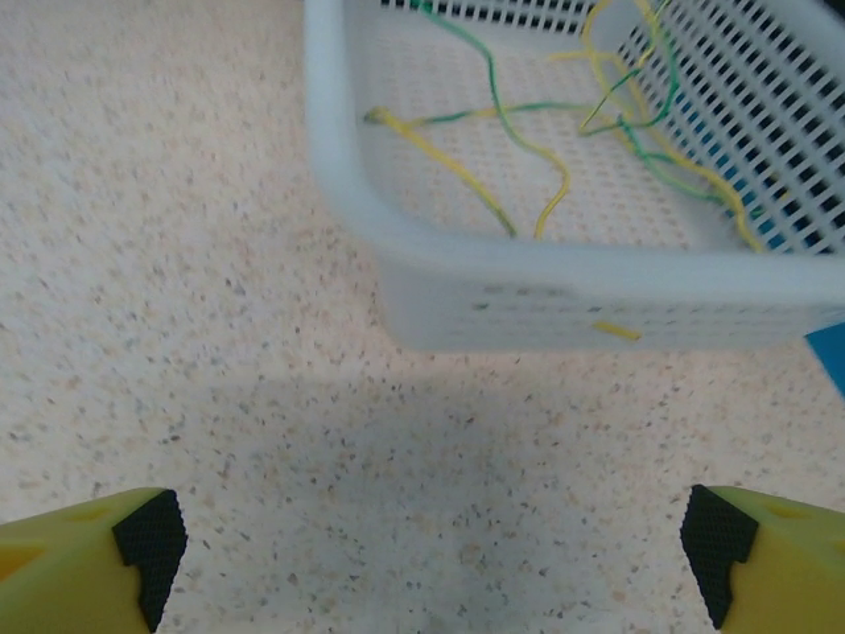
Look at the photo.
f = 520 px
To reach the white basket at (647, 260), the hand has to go right.
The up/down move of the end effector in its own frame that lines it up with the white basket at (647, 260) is 0.020 m up.
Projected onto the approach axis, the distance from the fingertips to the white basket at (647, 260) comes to 0.079 m.
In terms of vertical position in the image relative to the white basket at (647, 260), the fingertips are further down.
